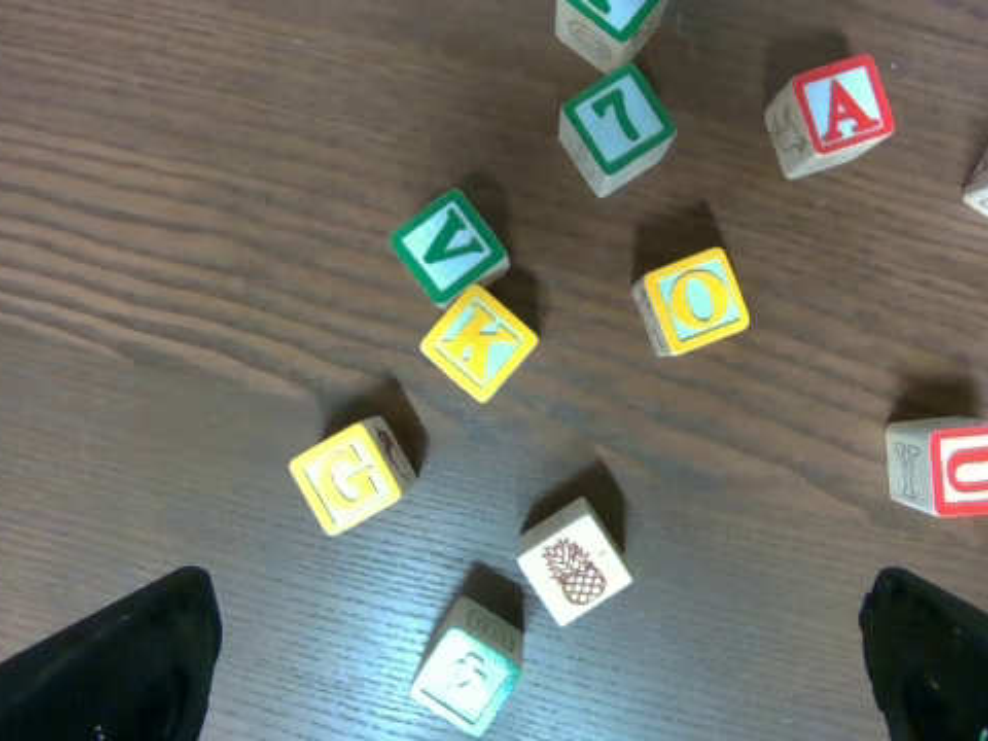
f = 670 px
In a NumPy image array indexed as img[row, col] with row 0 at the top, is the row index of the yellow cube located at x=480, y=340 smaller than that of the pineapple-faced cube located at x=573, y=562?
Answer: Yes
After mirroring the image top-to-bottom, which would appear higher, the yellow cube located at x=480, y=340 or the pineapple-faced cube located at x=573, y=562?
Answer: The pineapple-faced cube
